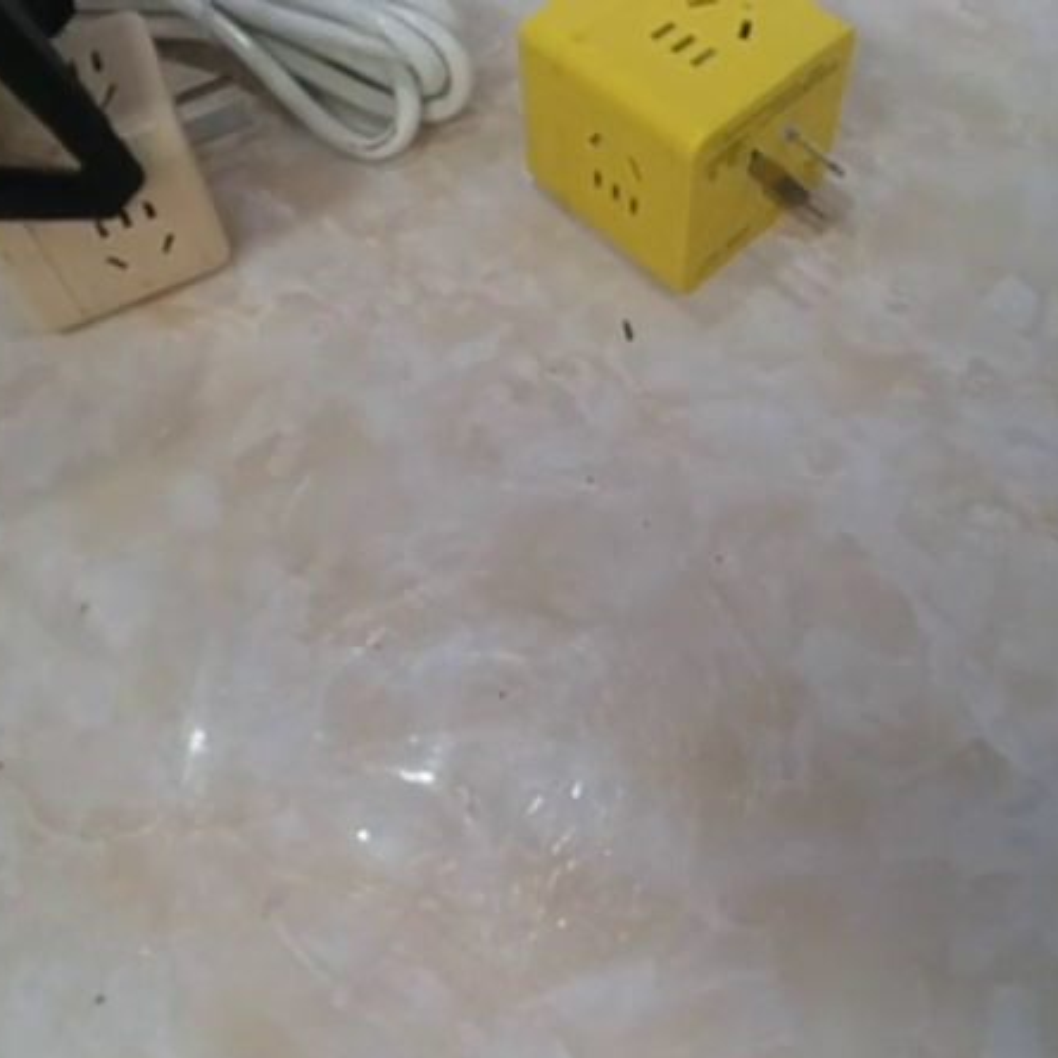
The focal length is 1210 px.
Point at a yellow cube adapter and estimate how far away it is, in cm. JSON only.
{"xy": [683, 117], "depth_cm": 25.9}
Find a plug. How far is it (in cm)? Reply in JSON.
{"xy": [79, 272], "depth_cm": 29.6}
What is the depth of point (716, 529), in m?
0.285
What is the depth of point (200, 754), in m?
0.271
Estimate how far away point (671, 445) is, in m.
0.295
